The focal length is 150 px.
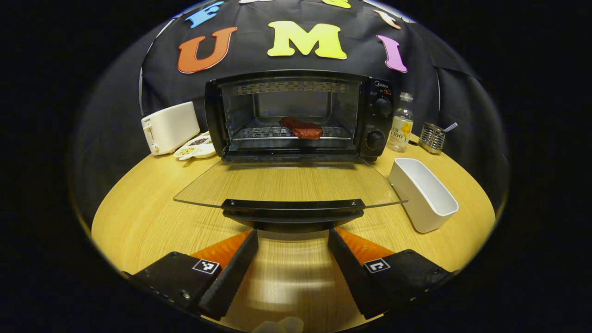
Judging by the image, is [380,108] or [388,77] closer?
[380,108]

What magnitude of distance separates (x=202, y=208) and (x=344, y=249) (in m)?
0.18

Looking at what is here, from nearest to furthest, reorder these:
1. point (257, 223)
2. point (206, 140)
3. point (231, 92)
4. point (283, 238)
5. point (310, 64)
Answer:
point (257, 223)
point (283, 238)
point (231, 92)
point (206, 140)
point (310, 64)

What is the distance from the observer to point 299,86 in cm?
24.8

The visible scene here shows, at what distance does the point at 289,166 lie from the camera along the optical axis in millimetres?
265

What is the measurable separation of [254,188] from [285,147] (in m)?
0.10

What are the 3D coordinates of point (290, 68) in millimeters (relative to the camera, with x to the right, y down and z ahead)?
(-19, -440, 442)

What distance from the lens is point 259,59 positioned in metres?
0.41

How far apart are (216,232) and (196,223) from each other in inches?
1.43

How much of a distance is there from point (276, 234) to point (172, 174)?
280 millimetres

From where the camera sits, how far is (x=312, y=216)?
0.12 meters

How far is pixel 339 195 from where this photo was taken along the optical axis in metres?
0.20

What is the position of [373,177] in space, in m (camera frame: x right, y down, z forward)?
(0.133, 0.017, 0.228)

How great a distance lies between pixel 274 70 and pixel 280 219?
22.3 cm

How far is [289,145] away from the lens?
0.827 ft

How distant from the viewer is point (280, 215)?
116mm

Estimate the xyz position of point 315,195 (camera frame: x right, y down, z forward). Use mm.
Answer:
(28, 41, 197)

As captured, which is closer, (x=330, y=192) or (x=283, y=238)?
(x=283, y=238)

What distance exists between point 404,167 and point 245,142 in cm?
29.6

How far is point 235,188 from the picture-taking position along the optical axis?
8.32 inches

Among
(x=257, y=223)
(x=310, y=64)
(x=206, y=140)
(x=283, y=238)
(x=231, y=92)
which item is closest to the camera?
(x=257, y=223)

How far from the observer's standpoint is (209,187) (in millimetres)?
213

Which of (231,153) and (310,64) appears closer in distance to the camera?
(231,153)
